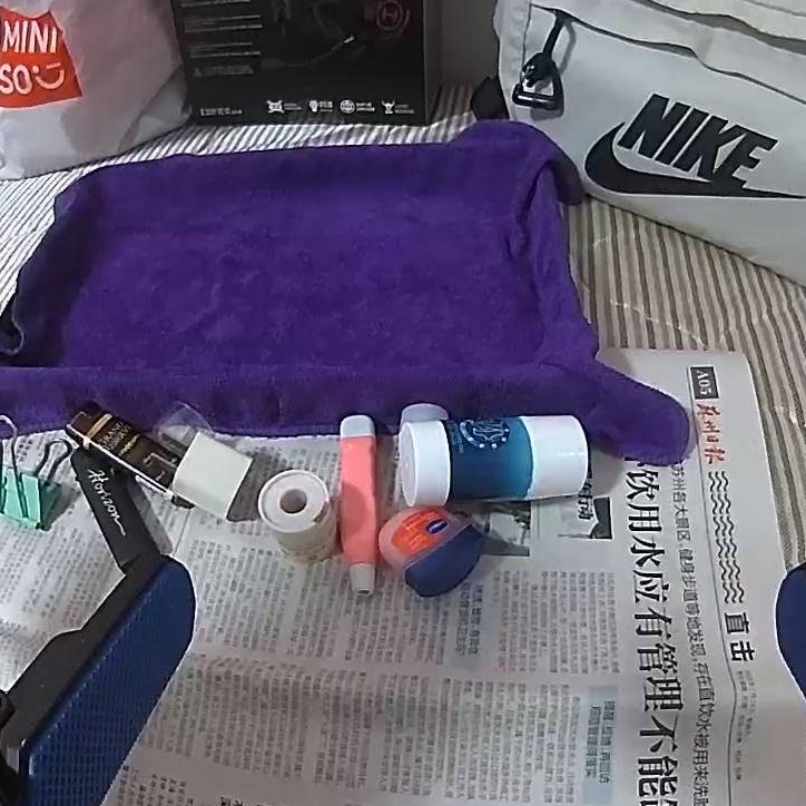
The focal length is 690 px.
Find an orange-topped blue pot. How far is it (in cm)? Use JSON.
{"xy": [433, 547], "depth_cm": 26.6}
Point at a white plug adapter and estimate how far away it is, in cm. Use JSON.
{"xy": [210, 471], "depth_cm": 27.9}
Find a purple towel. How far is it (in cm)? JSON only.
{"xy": [295, 287], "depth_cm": 39.2}
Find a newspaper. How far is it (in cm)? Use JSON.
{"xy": [473, 721], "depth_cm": 23.3}
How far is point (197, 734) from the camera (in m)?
0.221
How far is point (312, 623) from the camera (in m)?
0.260
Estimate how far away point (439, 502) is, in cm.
27.4
